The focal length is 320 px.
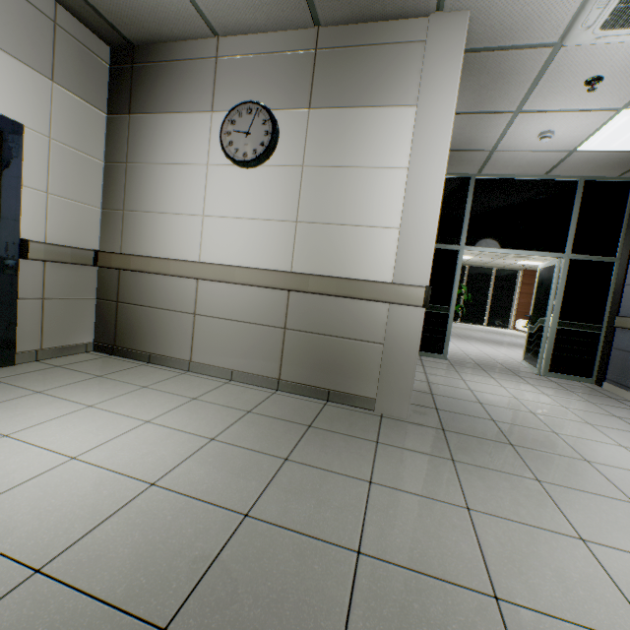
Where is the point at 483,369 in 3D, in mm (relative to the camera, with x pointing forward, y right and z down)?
(5270, 2824, 914)

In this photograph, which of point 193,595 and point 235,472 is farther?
point 235,472

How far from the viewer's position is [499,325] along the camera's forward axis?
17375 millimetres

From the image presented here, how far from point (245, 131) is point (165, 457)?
2.77 m

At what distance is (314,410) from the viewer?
2.66 meters

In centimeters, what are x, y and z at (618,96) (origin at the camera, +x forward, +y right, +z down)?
(318, 306, -220)

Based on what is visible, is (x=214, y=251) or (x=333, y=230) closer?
(x=333, y=230)

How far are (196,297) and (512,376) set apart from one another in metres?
4.83

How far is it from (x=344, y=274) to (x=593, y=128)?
12.1ft

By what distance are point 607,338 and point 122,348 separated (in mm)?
6924

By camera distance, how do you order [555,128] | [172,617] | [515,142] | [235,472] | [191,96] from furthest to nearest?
[515,142], [555,128], [191,96], [235,472], [172,617]

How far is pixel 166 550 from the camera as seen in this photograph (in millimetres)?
1171

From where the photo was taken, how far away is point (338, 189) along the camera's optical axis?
2.80 metres

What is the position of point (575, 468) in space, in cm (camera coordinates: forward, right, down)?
(220, 182, 107)

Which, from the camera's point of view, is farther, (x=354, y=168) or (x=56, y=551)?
(x=354, y=168)

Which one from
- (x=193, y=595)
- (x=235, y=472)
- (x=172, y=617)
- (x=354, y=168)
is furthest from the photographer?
(x=354, y=168)

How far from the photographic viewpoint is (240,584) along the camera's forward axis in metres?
1.08

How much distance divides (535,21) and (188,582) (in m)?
4.10

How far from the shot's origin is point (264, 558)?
3.89ft

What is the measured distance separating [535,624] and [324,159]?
10.1ft

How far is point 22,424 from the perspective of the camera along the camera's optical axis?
1907 mm

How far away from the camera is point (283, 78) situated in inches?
113

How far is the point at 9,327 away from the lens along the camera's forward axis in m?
2.80
